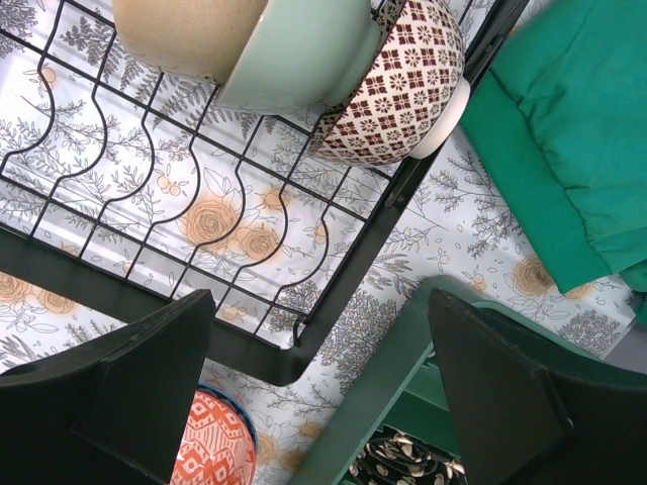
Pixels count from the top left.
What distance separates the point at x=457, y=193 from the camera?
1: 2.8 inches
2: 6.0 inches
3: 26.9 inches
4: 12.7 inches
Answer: 4: 12.7 inches
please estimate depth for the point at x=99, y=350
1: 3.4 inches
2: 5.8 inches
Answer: 1: 3.4 inches
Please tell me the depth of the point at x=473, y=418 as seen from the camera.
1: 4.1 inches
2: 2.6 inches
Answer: 1: 4.1 inches
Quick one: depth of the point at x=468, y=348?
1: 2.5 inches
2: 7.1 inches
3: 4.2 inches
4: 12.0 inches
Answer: 3: 4.2 inches
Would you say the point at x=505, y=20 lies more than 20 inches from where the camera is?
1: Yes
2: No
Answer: 2: No
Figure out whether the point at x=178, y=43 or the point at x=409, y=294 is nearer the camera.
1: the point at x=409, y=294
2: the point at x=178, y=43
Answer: 2: the point at x=178, y=43
